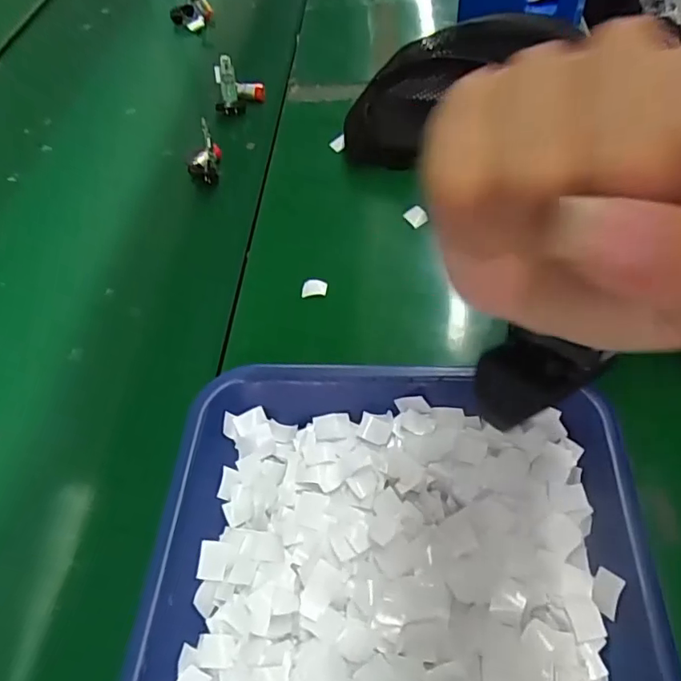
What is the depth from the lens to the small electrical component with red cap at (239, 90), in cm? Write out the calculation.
Edges: (228, 55), (228, 115)
Real size parallel to the image plane ≈ 6.5 cm
Size in pixels = 115 - 55 = 60 px
Focal length ≈ 530 px
Distance from the camera = focal length * real size / size in pixels = 530 * 6.5 / 60 = 57.4 cm
